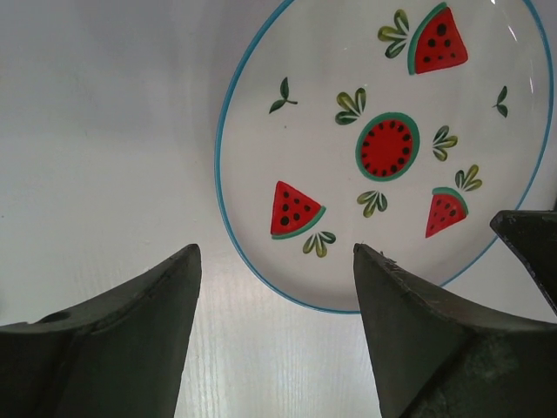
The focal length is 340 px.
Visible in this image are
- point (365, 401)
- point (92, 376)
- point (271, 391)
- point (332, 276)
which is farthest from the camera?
point (365, 401)

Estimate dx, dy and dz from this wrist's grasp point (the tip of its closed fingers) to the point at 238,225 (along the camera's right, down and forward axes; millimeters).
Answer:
(-21, -10, 35)

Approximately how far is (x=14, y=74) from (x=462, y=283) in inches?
12.44

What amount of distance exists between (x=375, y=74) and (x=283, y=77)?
5.1 centimetres

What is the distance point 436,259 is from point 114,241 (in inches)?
8.45

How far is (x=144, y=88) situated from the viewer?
161 mm

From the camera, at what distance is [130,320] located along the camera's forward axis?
0.256ft

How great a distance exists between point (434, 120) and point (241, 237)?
133mm

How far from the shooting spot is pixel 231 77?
6.50 inches

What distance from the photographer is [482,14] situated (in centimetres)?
18.5

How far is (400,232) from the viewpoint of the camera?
229mm

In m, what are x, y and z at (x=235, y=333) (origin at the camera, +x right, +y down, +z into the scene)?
(-0.032, 0.085, 0.233)

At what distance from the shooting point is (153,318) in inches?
3.63

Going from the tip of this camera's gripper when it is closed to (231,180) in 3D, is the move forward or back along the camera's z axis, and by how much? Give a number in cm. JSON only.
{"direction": "forward", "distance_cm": 3.7}

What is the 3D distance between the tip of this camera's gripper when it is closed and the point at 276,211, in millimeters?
51

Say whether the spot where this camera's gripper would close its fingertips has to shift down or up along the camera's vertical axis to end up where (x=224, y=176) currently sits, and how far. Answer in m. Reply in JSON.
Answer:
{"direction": "up", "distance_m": 0.036}

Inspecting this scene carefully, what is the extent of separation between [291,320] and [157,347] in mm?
157

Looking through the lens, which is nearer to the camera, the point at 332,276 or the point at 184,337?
the point at 184,337

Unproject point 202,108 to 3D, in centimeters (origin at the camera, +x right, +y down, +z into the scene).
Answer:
(-4.0, -5.1, 17.0)

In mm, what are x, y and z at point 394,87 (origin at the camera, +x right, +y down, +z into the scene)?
(63, -67, 186)

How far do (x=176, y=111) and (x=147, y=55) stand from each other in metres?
0.027

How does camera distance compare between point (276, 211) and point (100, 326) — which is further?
point (276, 211)

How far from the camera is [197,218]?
0.193m

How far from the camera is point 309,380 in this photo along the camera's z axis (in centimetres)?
27.2

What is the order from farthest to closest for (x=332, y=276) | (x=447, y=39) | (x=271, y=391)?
(x=271, y=391)
(x=332, y=276)
(x=447, y=39)

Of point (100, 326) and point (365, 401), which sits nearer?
point (100, 326)

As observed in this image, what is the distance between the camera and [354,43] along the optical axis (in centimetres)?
17.2
